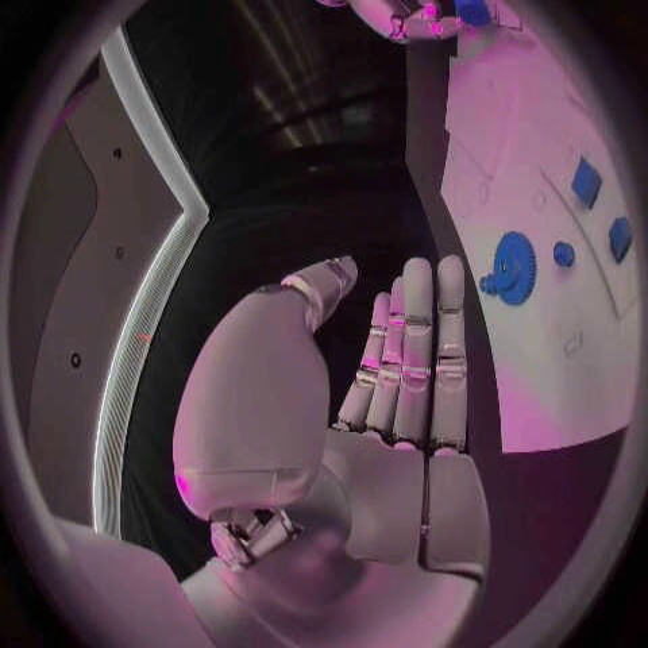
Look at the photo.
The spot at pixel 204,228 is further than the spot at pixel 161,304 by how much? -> 22.0 centimeters
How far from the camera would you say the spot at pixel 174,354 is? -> 75.2 centimeters
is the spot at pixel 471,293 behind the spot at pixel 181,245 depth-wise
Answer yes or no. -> no
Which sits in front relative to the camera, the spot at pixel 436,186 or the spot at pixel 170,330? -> the spot at pixel 436,186
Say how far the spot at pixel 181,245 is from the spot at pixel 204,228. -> 19.8 centimeters
